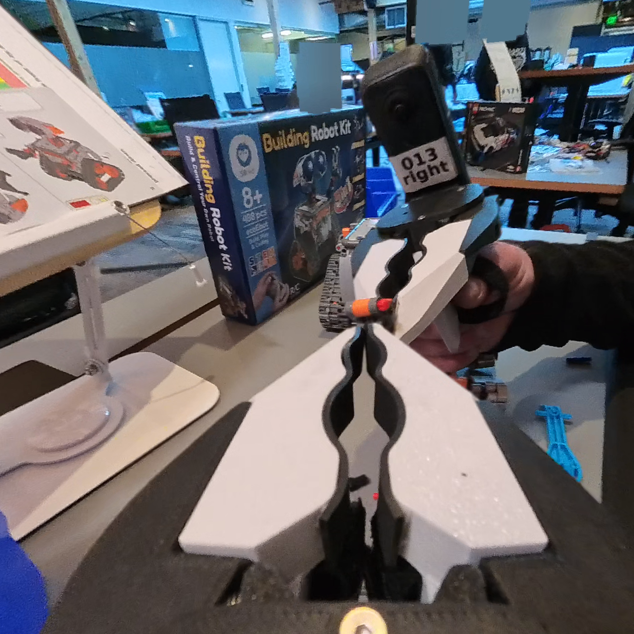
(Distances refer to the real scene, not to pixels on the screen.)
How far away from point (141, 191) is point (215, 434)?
1.233 ft

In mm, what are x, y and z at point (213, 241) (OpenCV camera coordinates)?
(-116, -84, 487)

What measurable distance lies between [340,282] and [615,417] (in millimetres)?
314

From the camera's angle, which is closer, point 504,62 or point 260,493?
point 260,493

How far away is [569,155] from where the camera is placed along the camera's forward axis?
1899mm

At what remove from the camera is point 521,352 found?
39.9 centimetres

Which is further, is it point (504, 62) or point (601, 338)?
point (504, 62)

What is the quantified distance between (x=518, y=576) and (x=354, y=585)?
7.78 inches

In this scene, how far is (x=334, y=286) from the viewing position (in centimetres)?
47.4

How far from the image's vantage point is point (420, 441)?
0.257 ft

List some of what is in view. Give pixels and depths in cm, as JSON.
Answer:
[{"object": "white stand", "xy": [97, 405], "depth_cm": 39.2}]

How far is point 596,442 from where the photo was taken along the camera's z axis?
10.97 inches

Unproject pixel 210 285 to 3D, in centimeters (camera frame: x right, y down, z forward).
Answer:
(-16.6, -4.6, 66.5)

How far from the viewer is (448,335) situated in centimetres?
20.6

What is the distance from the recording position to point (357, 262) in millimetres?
238

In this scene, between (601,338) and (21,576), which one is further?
(601,338)

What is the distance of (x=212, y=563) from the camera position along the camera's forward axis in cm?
5.9

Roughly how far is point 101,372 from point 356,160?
0.470 metres
